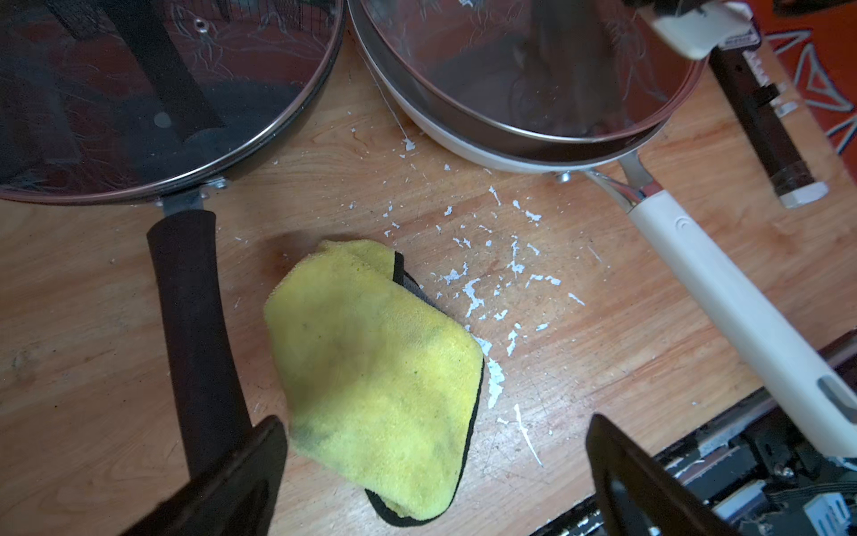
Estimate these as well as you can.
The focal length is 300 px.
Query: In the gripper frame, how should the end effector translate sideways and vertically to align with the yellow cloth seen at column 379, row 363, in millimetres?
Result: left 37 mm and down 64 mm
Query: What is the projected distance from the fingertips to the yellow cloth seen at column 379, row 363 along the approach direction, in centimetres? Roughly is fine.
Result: 9 cm
